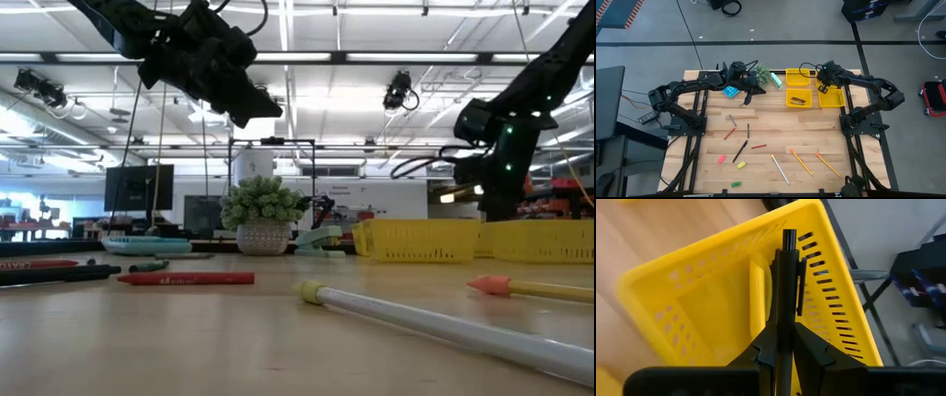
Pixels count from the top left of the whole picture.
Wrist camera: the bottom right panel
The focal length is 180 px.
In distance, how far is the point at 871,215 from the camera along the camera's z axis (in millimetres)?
1504

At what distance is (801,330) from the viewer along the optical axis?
9.3 cm

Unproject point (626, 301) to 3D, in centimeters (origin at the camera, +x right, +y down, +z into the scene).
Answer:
(-5.3, 0.1, 6.5)

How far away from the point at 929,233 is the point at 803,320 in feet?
8.510

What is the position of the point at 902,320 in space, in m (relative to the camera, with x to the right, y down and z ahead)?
(1.301, 0.210, 1.736)

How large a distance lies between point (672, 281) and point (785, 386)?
85 mm

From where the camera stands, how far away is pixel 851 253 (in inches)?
54.90

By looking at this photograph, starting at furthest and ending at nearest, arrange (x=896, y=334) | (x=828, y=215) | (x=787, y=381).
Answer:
(x=896, y=334), (x=828, y=215), (x=787, y=381)

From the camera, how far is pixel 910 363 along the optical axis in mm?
1805

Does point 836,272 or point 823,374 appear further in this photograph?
point 836,272

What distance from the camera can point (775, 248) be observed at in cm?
13.7

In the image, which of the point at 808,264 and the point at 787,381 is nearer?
the point at 787,381

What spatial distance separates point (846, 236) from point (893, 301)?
82.3 cm

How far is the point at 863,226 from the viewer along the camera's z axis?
145.4 cm

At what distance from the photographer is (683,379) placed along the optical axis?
0.116 ft

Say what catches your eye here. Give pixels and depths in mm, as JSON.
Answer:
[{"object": "dark pen", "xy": [788, 275], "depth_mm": 86}]

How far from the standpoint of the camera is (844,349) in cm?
14.8

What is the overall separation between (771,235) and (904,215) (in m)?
2.222
